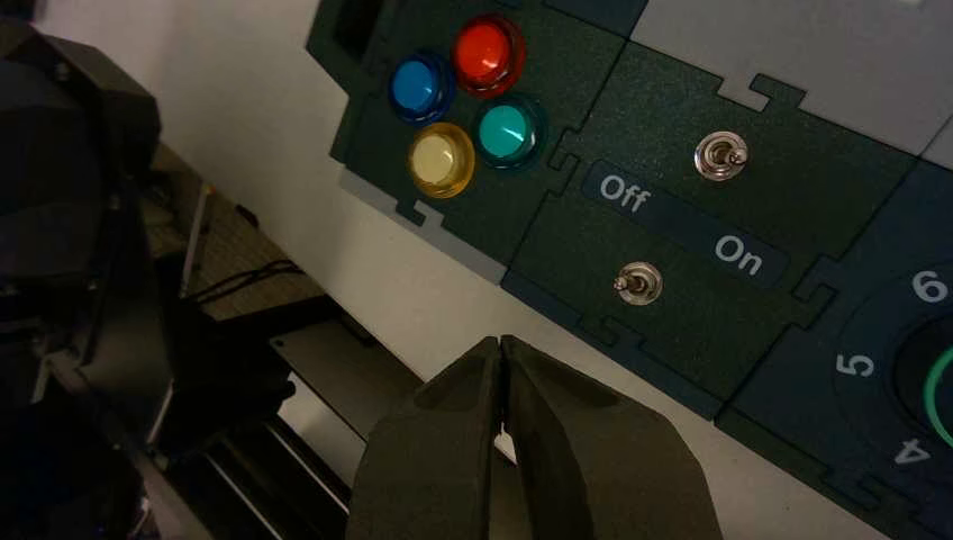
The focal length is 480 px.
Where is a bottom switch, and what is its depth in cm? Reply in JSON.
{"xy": [637, 282], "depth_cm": 18.5}
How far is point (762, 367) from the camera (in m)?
0.170
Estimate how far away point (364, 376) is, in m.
0.533
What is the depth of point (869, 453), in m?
0.159
